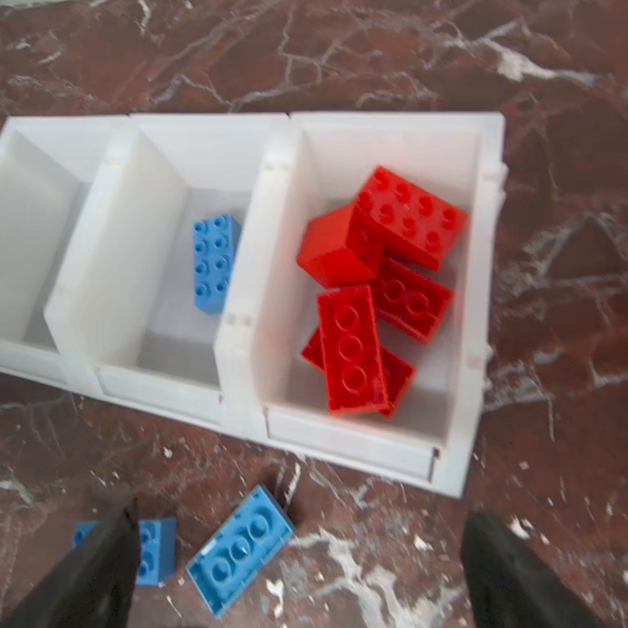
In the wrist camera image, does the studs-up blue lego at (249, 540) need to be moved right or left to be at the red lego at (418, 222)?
Right
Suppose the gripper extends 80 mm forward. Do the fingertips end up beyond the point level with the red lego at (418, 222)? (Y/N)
N
